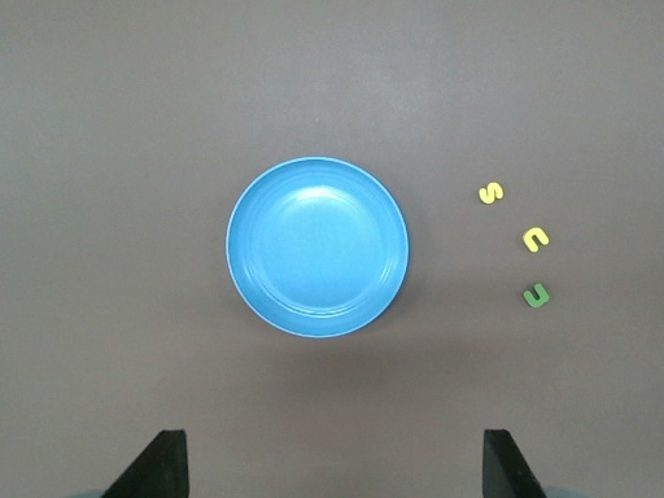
Guess how far the surface at (525, 428) is from the lens.
Answer: 57.4 cm
Please report the distance between the lens and the surface at (164, 132).
Answer: 57.0 cm
How far is the surface at (284, 11) from me, looking through this camera?
Answer: 53.9 cm
Checking: how far is the surface at (584, 177) from my camera right now?
Answer: 53.0 cm
How far from the camera would you say the surface at (29, 257) is?
Answer: 60.5 cm
